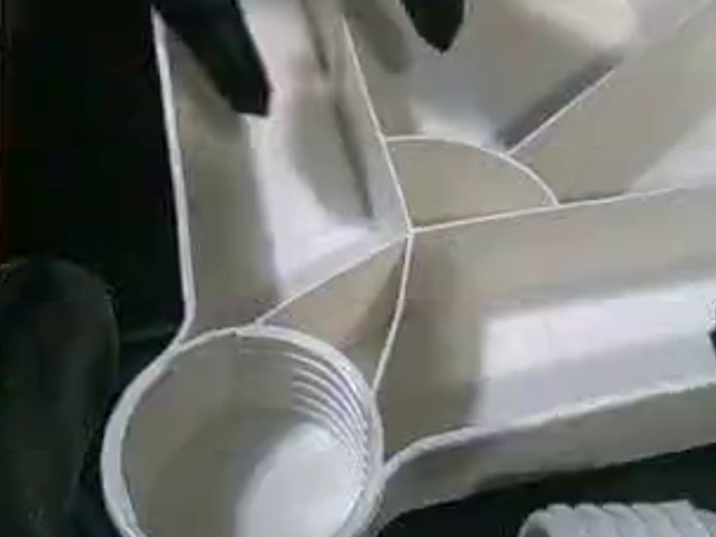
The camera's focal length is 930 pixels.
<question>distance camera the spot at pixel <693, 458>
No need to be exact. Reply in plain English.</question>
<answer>Roughly 0.23 meters from the viewpoint.</answer>
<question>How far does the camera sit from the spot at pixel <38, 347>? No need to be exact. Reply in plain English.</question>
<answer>The depth is 0.08 meters.</answer>
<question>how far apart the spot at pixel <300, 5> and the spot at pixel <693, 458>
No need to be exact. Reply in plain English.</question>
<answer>I get 0.20 meters.</answer>
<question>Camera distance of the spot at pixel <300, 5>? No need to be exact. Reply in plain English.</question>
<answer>Close to 0.33 meters.</answer>
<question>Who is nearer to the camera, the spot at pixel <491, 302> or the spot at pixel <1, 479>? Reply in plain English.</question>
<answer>The spot at pixel <1, 479> is closest.</answer>
